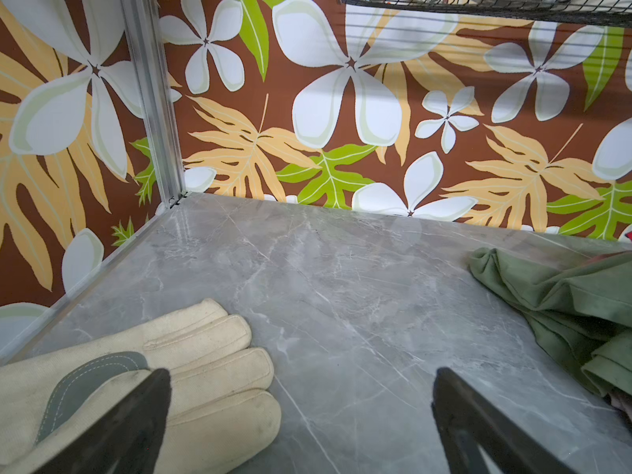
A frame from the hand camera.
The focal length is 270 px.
What depth would a depth sensor at the camera report for the spot at (83, 399)? No need to be exact. Tell me briefly. -> 190 millimeters.
How far from the camera would you say the spot at (401, 270) is? No need to be exact. Tell me briefly. -> 369 millimeters from the camera.
camera to the spot at (194, 46) longer than camera to the spot at (523, 416)? Write 1 for yes and 0 for no. -> 1
For this image, determine the depth of the spot at (152, 305). No need to be exact. Answer in a sentence. -> Its depth is about 278 millimeters.
How much more depth does the spot at (510, 357) have than the spot at (254, 431)? No need to be exact. Tell me briefly. -> Close to 95 millimeters.
